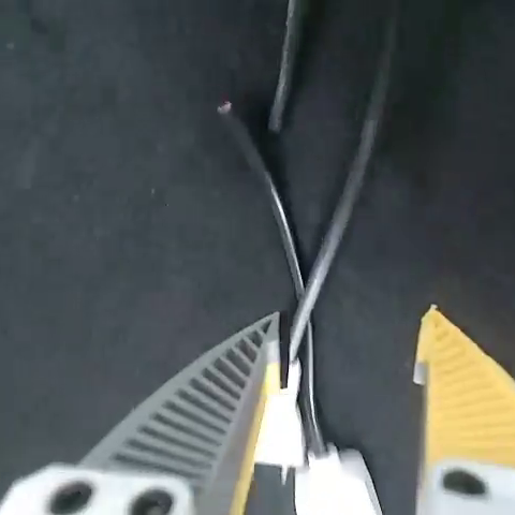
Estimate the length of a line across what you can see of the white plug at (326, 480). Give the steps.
Physical size ≈ 3.0 cm
Endpoints: (295, 480), (370, 480)
Size in pixels = 370 − 295 = 75 px
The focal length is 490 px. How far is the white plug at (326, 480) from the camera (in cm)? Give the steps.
Depth = focal length × physical size / size in pixels = 490 × 3.0 / 75 = 19.6 cm
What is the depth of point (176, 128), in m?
0.146
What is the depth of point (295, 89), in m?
0.142
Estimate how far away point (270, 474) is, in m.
0.205
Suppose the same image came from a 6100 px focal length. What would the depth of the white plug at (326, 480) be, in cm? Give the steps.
Depth = focal length × physical size / size in pixels = 6100 × 3.0 / 75 = 244.0 cm
